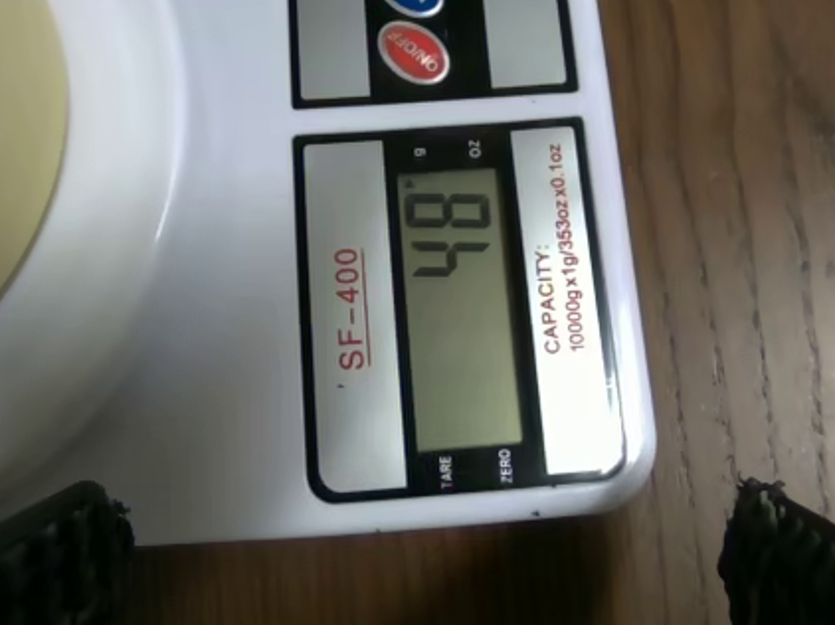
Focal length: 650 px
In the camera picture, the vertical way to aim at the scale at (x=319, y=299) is up.
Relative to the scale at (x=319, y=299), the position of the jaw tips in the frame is lower.
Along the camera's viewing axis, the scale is 11.7 cm out.
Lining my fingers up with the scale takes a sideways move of 1.9 cm left.
